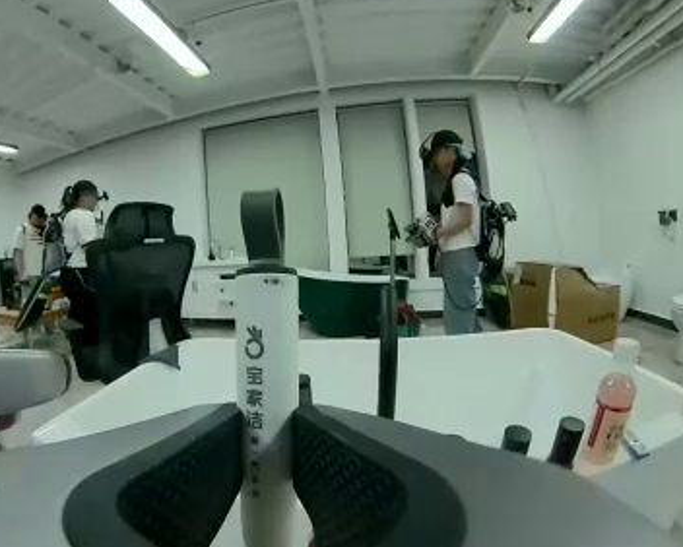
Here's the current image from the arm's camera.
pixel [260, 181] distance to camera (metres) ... 3.3
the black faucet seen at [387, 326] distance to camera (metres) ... 0.4
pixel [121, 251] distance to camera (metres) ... 0.9
